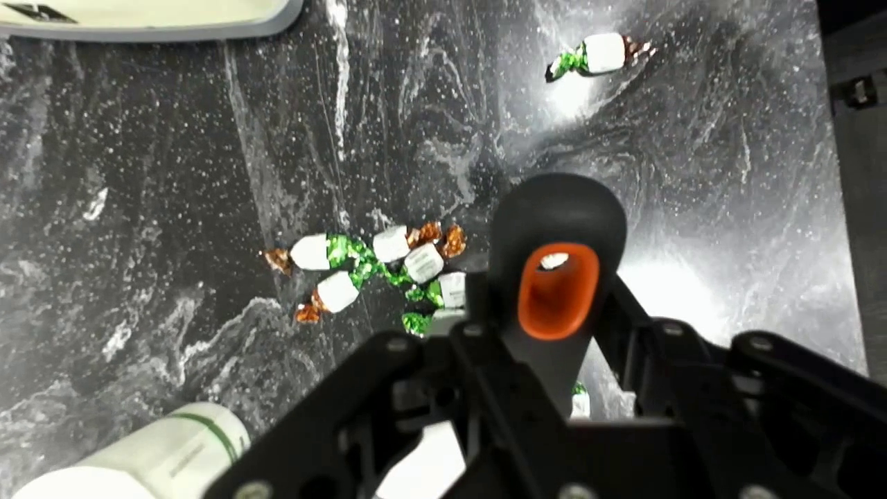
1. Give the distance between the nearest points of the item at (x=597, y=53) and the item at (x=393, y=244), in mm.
110
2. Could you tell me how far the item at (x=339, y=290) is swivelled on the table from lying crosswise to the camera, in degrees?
41
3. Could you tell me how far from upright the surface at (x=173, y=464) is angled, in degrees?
7
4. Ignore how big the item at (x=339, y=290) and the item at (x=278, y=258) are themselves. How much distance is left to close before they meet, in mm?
18
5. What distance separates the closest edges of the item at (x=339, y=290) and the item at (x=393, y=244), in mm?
19
